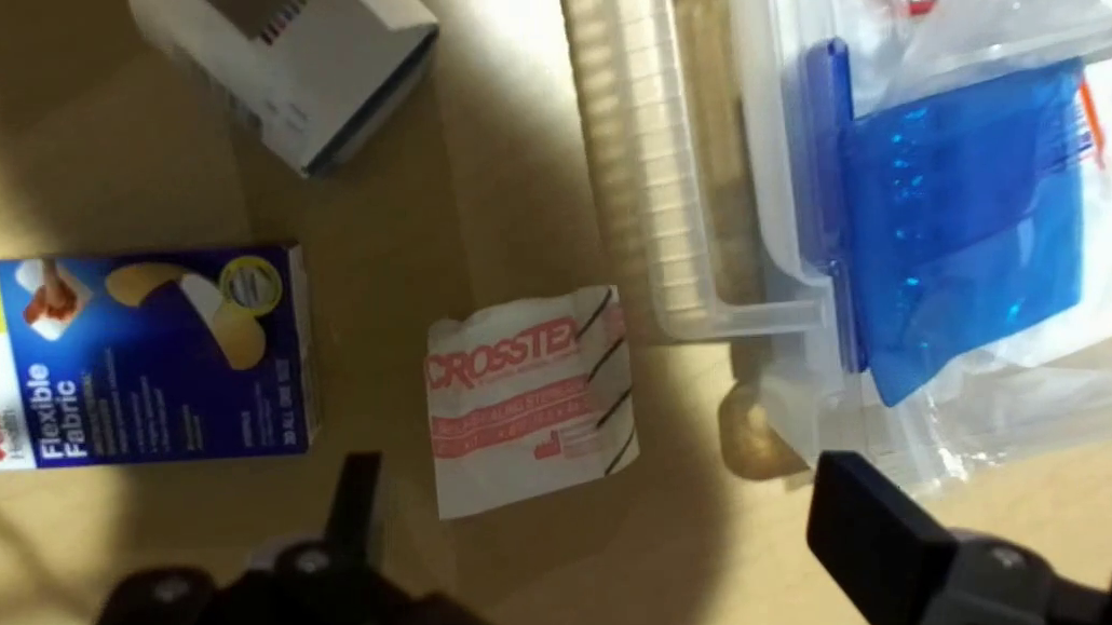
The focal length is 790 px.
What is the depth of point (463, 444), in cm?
30.4
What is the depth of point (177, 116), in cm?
27.0
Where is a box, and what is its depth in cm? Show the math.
Location: (116, 359)
Opposite edges: (91, 258), (103, 463)
Apparent size = √((103 - 91)² + (463 - 258)²) = 205 px
Real size ≈ 6.8 cm
Depth = focal length · real size / apparent size = 790 · 6.8 / 205 = 26.2 cm
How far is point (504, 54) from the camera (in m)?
0.269
